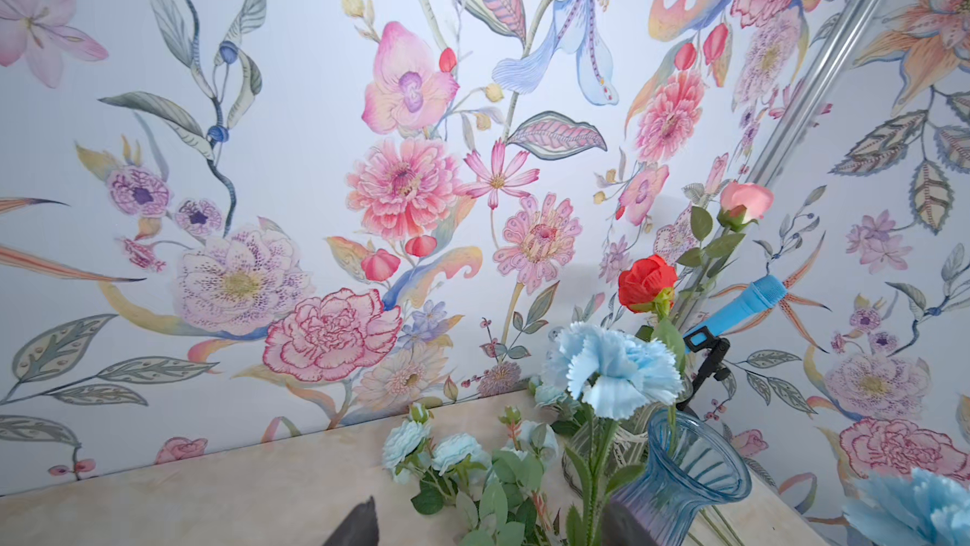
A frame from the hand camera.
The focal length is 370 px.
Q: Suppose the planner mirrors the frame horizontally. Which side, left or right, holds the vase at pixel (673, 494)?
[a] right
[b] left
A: b
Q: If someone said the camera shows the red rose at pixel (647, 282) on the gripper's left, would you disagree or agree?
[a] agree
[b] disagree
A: b
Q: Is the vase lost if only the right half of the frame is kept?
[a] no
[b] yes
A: a
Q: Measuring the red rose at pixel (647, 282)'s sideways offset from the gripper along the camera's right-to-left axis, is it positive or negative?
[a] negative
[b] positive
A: a
